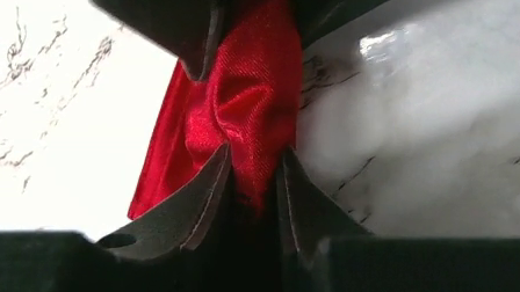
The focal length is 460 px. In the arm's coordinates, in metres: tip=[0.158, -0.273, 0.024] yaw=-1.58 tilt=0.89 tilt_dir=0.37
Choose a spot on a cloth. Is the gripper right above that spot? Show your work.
Cloth: pixel (244, 107)
Where the gripper would land: (275, 150)
Offset right in the image ≈ 0.009 m (measured parallel to the ground, though from here the point appears left of the landing spot)
Offset up in the image ≈ 0.019 m
Image right, in the arm's axes = (cos(yaw), sin(yaw)) = (cos(-1.58), sin(-1.58)) = (-0.009, -1.000)
Image up, in the arm's axes = (-sin(yaw), cos(yaw)) = (1.000, -0.009)
Move = offset right × image right + offset up × image up = 0.009 × (-0.009, -1.000) + 0.019 × (1.000, -0.009) = (0.019, -0.009) m
New position = tip + move = (0.158, -0.273) + (0.019, -0.009) = (0.177, -0.282) m
Distance to move = √(0.019² + (-0.009)²) = 0.021 m
Lined up (within 0.02 m)? 0.021 ≥ 0.02, so no
